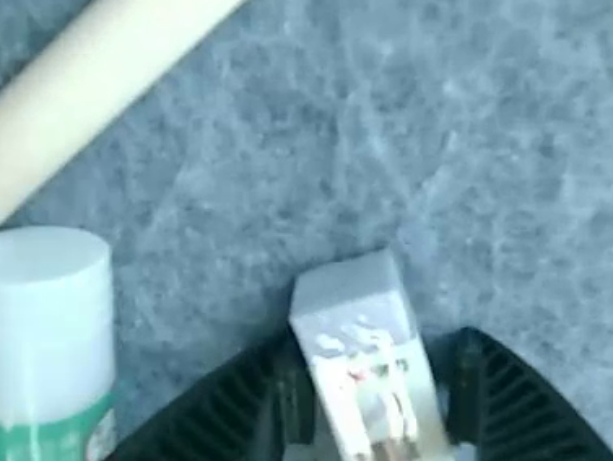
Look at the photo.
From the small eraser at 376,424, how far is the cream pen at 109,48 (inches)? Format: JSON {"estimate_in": 2.4}
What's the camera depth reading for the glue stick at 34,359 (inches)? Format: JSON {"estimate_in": 4.1}
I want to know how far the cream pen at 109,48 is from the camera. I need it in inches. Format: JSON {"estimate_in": 3.7}
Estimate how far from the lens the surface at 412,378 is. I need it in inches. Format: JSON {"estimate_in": 3.9}
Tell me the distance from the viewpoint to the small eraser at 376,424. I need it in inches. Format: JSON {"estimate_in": 4.1}
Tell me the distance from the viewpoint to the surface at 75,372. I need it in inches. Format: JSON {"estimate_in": 4.2}
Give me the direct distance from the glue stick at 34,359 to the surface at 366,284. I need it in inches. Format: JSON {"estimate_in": 1.8}
